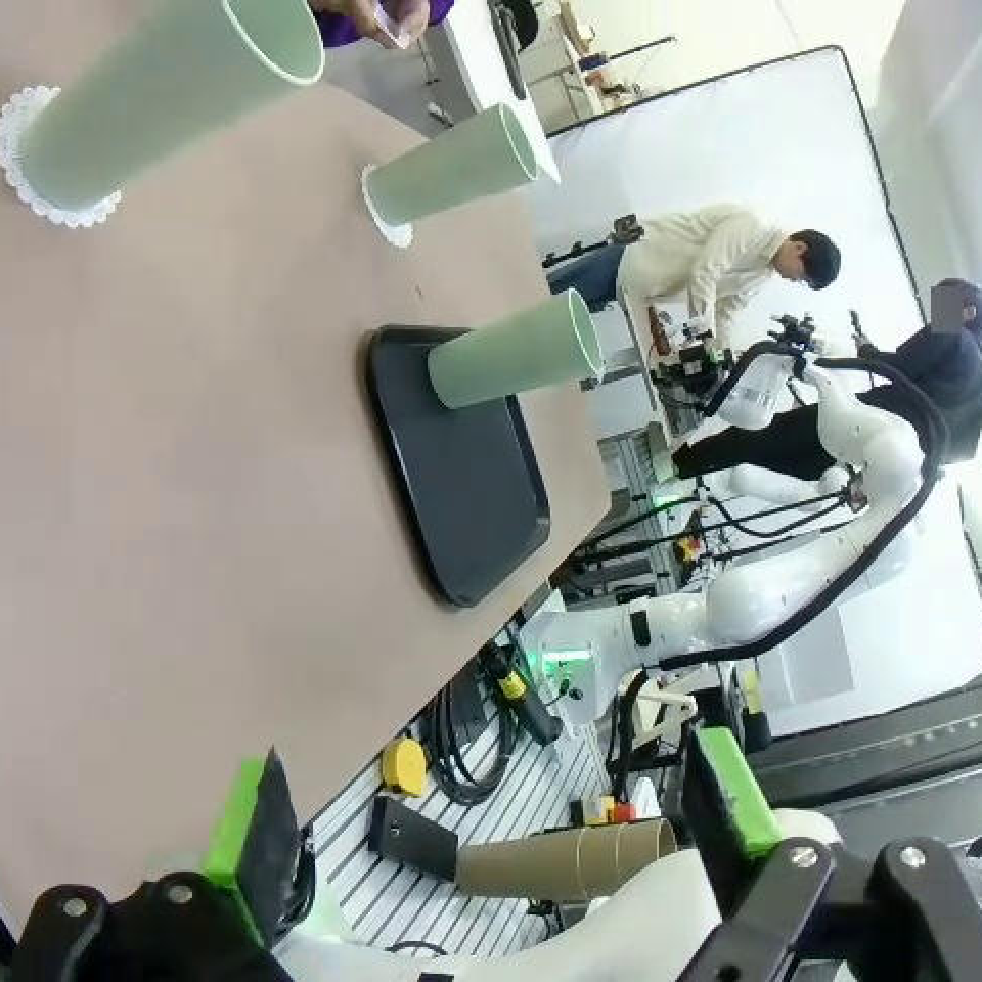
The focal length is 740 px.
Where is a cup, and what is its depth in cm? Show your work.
Position in the image: (541, 346)
Endpoints: (505, 317), (521, 391)
Span in pixels = sqrt((521 - 505)^2 + (391 - 317)^2) = 76 px
Real span ≈ 7.1 cm
Distance = focal length * real span / span in pixels = 740 * 7.1 / 76 = 69.1 cm
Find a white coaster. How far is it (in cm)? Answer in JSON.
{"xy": [23, 107], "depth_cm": 30.2}
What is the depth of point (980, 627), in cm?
329.8
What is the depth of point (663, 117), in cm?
340.5
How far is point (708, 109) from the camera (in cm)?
334.0
